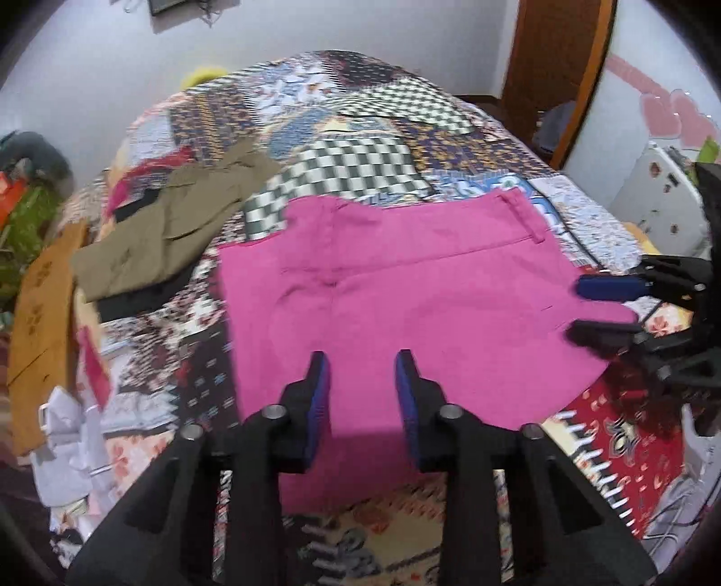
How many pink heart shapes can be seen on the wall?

Two

Depth to the point at (248,383), please. Tell me briefly.

Approximately 4.9 inches.

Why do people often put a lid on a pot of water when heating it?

A lid traps heat so the water boils sooner.

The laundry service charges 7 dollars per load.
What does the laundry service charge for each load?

7 dollars

Check whether the distance from the camera to the point at (212,222) exceeds 8 inches. Return a boolean.

true

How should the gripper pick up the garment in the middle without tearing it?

Pinch it gently and lift slowly

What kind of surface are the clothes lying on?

A patterned patchwork cover

What distance separates the point at (206,120) from the camera? Tell me briefly.

I'd say 17.6 inches.

